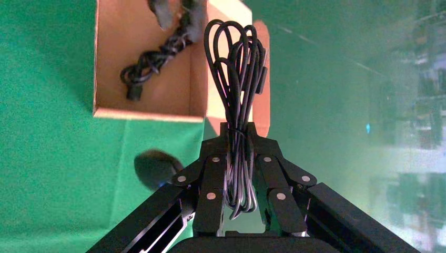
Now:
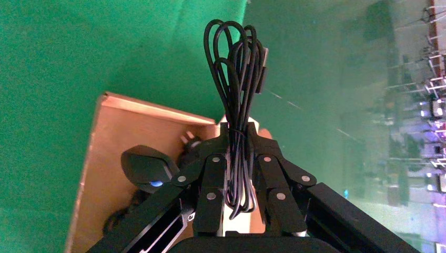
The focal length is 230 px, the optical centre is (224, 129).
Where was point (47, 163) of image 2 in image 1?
[72, 27]
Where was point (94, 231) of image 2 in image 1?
[116, 84]
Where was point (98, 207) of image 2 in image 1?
[116, 66]
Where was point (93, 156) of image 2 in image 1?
[106, 26]
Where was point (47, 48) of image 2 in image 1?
out of view
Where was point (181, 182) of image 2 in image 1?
on the gripper
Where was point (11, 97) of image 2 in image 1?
out of view
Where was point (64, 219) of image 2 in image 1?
[92, 72]
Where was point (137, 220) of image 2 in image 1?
on the gripper
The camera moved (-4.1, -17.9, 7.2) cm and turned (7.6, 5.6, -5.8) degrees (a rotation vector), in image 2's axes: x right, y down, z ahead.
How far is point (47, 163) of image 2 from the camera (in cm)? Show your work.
Match in image 1: (72, 27)
Lens distortion: small
With the camera's turn undone = (72, 27) rotated by (-7.6, -5.6, 5.8) degrees = (57, 40)
Disparity in y = 40 − 163 = -123 px
Pixels from centre = 40 − 129 = -89 px
Depth = (focal length × move down − pixels from centre × move ahead) / disparity = (230 × (-17.9) − (-89) × 7.2) / (-123) = (-4117 − (-640.8)) / (-123) = -3476.2 / (-123) = 28.3 cm
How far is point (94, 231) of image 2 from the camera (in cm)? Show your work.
Match in image 1: (116, 84)
Lens distortion: small
With the camera's turn undone = (116, 84) rotated by (-7.6, -5.6, 5.8) degrees = (94, 101)
Disparity in y = 101 − 231 = -130 px
Pixels from centre = 101 − 129 = -28 px
Depth = (focal length × move down − pixels from centre × move ahead) / disparity = (230 × (-17.9) − (-28) × 7.2) / (-130) = (-4117 − (-201.6)) / (-130) = -3915.4 / (-130) = 30.1 cm
